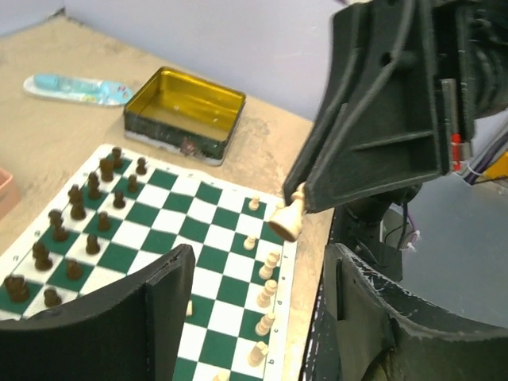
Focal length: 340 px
Q: how far are the fingertips from the board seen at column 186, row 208, in cm?
Answer: 37.3 cm in a straight line.
